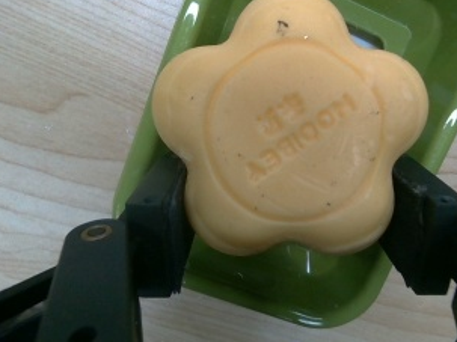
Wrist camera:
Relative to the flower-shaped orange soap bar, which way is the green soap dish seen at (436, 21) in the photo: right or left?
Right.
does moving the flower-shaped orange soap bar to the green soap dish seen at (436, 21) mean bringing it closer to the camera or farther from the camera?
Farther.
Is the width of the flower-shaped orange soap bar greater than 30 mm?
Yes.
